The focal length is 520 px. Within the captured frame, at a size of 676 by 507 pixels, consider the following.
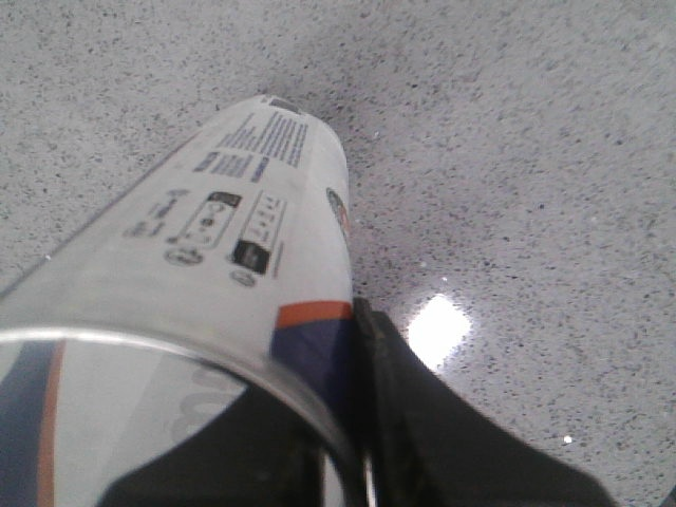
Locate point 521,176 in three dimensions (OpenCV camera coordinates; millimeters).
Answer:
(100, -29, 286)

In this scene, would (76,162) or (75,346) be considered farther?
(76,162)

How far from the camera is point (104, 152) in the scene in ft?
0.94

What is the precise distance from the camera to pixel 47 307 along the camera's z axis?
7.8cm

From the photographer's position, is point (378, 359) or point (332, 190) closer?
point (378, 359)

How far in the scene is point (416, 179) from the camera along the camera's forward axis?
0.936 ft

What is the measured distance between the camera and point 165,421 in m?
0.13

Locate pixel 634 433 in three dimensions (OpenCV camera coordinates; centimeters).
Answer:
(15.4, 10.6, 27.1)

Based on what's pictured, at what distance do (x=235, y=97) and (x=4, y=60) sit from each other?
0.13 meters

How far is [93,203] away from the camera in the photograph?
0.28 meters

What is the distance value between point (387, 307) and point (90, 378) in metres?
0.18

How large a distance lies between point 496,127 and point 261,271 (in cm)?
22.5

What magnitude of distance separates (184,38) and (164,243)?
234 millimetres

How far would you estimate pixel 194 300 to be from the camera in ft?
0.27

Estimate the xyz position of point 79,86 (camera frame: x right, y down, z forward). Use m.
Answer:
(-0.145, -0.080, 0.291)

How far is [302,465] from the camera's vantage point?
6.8 centimetres

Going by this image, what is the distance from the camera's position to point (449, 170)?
286 mm

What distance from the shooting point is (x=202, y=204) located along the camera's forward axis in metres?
0.11

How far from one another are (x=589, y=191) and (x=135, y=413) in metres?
0.25

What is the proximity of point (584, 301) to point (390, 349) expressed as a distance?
21.9cm

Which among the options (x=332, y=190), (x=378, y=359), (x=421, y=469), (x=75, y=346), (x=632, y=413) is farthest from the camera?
(x=632, y=413)

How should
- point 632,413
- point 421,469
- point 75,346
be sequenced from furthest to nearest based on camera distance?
point 632,413 > point 75,346 > point 421,469

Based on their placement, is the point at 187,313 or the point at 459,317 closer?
the point at 187,313
